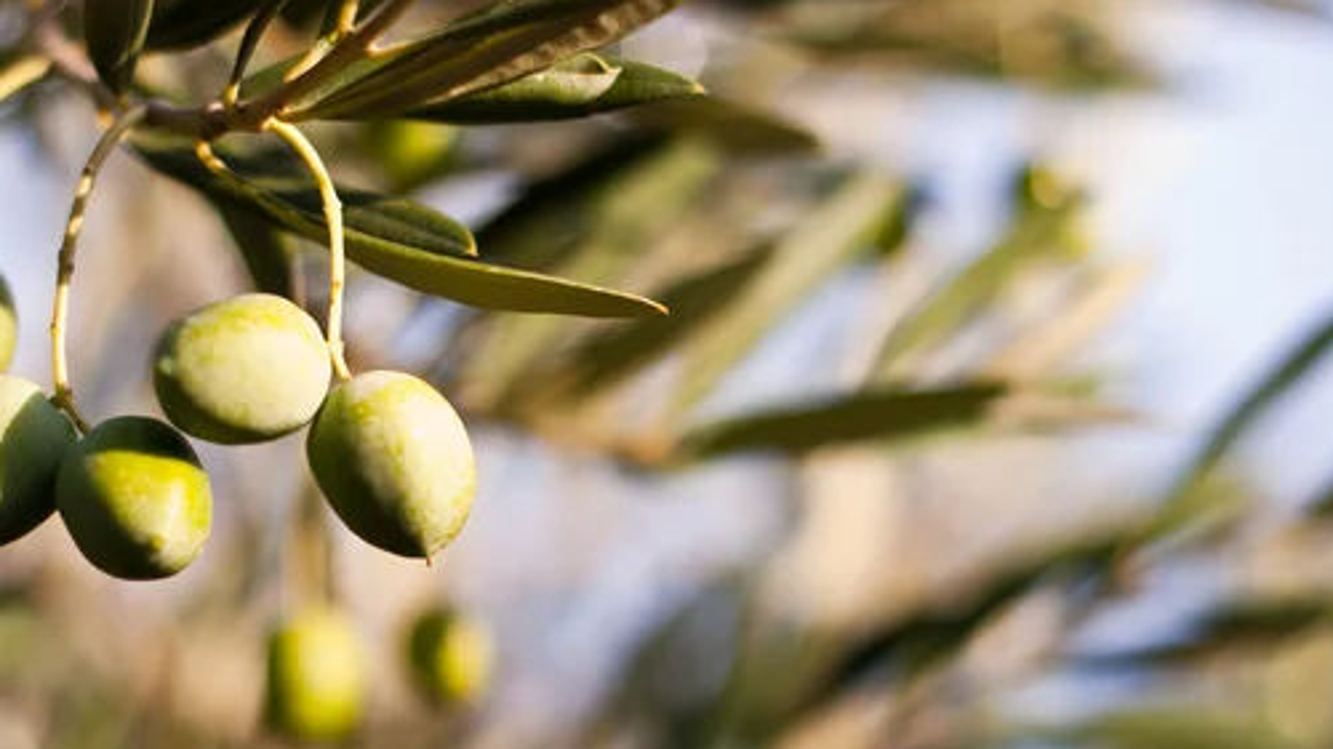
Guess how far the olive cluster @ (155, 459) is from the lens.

Roughly 0.302 metres from the viewpoint.

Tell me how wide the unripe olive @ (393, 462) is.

About 0.017 metres.

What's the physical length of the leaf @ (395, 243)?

Roughly 0.061 metres at its longest.

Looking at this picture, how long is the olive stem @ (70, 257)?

0.035 metres.

